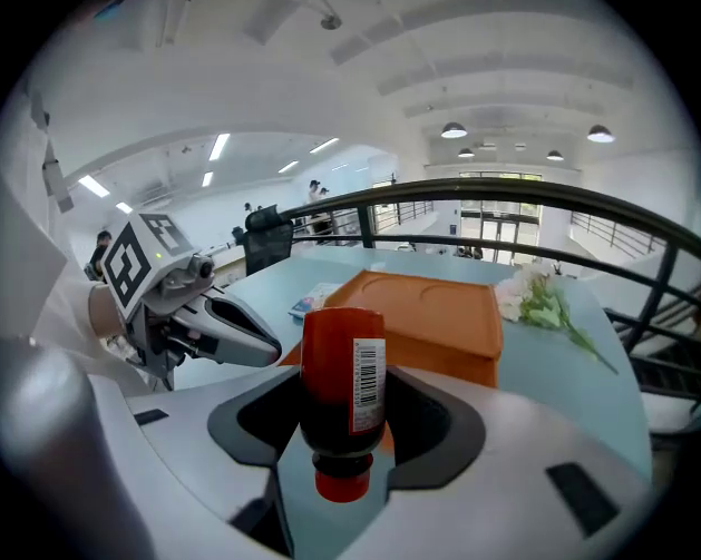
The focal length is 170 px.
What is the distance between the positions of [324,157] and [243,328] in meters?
4.92

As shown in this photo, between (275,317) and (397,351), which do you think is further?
(275,317)

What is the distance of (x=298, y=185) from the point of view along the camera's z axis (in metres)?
4.25

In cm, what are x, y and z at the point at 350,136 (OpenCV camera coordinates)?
(0.3, -292.7, 281.2)

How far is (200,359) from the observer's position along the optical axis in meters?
0.28

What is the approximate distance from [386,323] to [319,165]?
4896 mm

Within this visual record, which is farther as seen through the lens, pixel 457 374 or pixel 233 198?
pixel 233 198

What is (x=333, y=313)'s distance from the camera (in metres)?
0.09

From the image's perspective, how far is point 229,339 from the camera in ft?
0.40

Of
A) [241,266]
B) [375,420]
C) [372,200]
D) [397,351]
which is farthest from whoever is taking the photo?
[241,266]

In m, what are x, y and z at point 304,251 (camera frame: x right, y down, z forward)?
(-0.259, -0.165, 0.926)

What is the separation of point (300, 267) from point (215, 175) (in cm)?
442.3

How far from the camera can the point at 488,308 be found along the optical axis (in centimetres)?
19.1

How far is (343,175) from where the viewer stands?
12.991 ft

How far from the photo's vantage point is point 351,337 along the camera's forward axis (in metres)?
0.09

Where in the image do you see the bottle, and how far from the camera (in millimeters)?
(342, 385), 79 millimeters

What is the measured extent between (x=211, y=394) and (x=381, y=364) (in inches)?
3.50

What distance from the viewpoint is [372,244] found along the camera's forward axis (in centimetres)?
87.4
